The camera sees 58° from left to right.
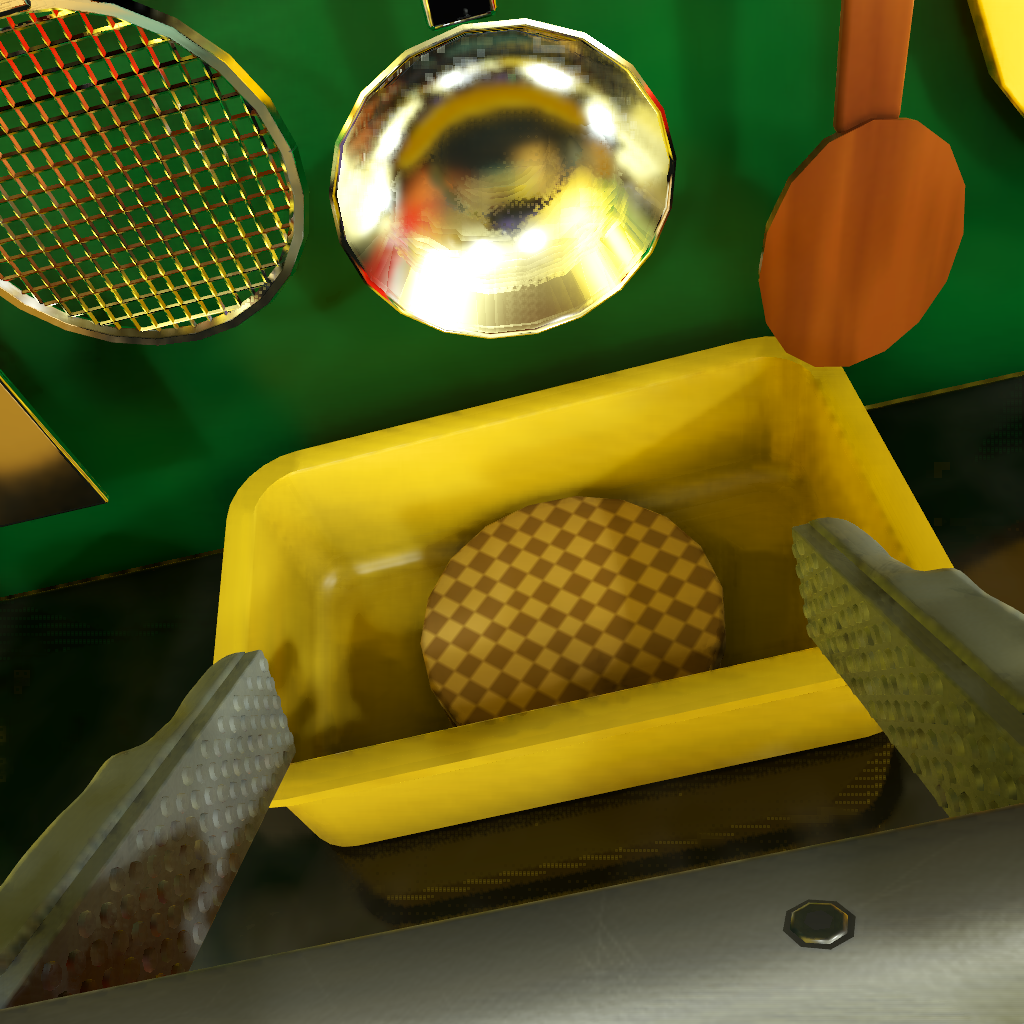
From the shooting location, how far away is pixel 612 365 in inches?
11.46

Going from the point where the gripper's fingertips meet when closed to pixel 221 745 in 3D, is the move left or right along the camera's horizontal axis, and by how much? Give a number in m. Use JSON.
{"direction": "left", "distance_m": 0.054}

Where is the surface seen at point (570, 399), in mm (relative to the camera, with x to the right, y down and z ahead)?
(17, -33, 271)

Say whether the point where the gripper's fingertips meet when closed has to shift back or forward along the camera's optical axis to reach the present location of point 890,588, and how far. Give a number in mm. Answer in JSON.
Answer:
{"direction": "back", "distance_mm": 48}

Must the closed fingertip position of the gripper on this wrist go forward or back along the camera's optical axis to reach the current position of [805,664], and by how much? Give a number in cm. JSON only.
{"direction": "forward", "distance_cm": 2.0}

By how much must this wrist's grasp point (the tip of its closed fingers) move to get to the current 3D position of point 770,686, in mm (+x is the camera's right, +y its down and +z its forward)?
(53, 12, 18)

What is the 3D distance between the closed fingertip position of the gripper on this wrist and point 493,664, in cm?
8.0

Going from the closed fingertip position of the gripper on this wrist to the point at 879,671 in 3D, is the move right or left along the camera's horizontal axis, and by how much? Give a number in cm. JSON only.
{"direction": "right", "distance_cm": 5.1}

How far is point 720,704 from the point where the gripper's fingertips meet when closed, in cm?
4.8

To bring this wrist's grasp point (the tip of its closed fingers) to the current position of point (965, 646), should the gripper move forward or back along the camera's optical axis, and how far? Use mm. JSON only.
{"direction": "back", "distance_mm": 70}

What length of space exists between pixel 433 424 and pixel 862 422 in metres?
0.121

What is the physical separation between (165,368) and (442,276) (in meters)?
0.112

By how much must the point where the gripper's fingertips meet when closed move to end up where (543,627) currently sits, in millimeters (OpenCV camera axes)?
(5, 7, 81)

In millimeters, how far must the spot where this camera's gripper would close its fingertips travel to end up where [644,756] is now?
66

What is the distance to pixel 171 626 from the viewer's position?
1.051ft

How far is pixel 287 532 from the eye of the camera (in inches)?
11.31

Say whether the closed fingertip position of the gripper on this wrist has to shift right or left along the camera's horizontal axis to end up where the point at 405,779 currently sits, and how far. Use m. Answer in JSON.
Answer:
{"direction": "left", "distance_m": 0.029}

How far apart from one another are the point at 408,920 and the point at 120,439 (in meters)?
0.171

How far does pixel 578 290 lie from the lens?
0.666 ft

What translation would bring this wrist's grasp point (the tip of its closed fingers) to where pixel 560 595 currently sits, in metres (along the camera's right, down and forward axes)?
(0.010, -0.002, 0.087)
